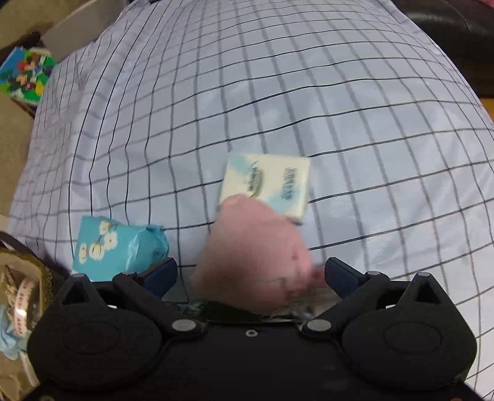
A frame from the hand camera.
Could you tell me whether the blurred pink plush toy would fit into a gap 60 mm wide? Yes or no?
no
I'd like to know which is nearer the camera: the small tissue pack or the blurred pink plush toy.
the blurred pink plush toy
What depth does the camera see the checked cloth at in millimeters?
205 mm
